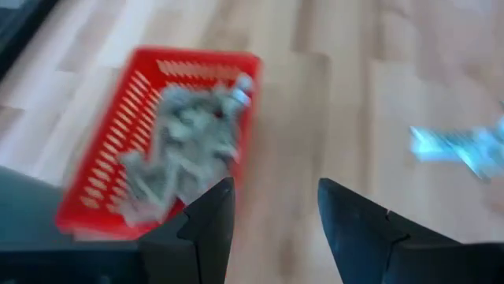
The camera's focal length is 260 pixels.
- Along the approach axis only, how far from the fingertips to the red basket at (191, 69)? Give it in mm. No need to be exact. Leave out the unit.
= 137
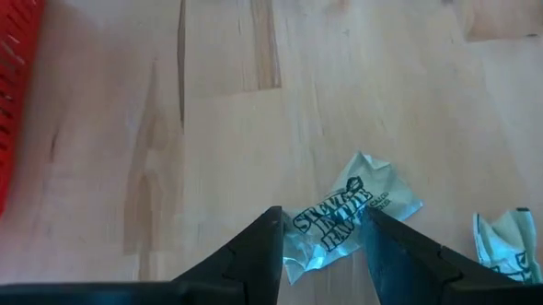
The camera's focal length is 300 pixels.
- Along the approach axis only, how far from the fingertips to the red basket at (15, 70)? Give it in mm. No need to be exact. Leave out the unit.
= 36
